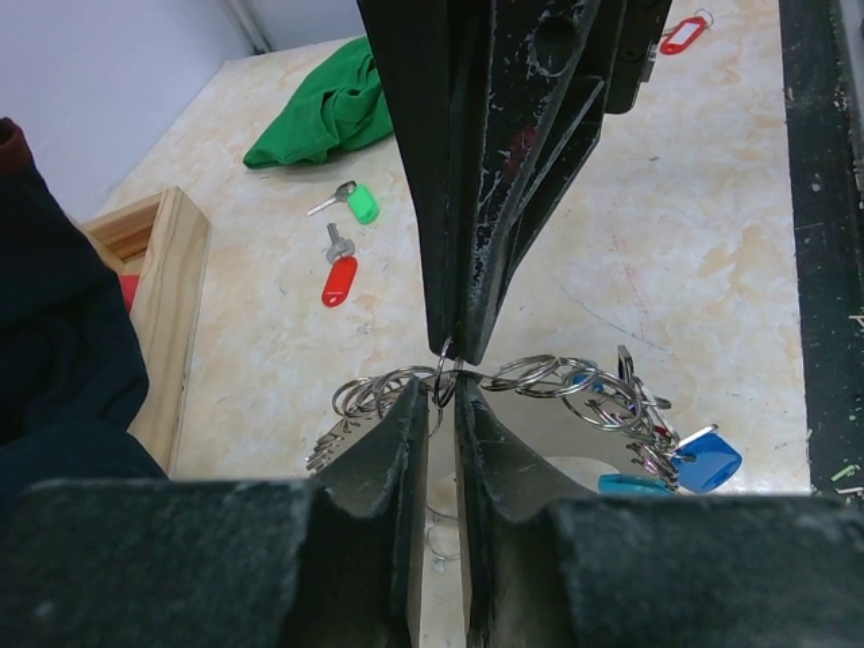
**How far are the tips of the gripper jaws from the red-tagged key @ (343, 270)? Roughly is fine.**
It measures 11 inches.

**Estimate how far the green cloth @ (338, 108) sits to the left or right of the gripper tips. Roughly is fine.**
About 4 inches left.

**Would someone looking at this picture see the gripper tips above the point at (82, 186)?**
No.

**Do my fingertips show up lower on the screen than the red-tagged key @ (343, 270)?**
Yes.

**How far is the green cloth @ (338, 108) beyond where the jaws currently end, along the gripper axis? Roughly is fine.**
Something like 15 inches.

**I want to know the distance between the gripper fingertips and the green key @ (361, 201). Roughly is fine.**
13 inches from the fingertips.

